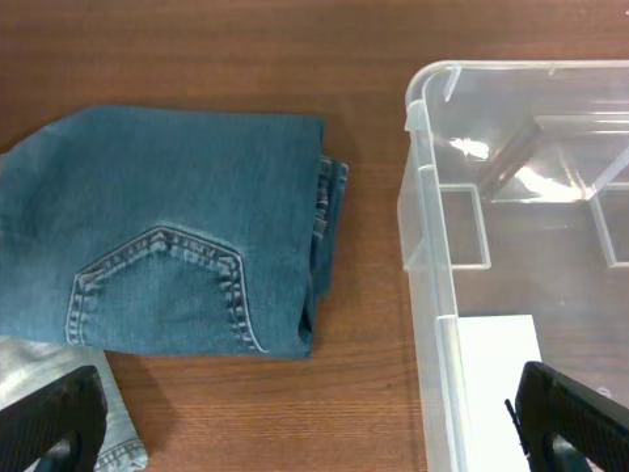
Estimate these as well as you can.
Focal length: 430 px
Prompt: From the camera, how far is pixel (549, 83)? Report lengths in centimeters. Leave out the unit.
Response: 26.2

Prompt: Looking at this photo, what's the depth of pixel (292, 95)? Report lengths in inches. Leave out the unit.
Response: 16.5

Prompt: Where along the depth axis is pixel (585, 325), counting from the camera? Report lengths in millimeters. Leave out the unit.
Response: 331

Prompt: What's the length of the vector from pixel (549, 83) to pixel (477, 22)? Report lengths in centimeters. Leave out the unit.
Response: 23.7

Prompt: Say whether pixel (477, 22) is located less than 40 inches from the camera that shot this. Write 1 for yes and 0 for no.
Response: 1

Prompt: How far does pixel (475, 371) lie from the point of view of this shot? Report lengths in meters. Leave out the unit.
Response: 0.316

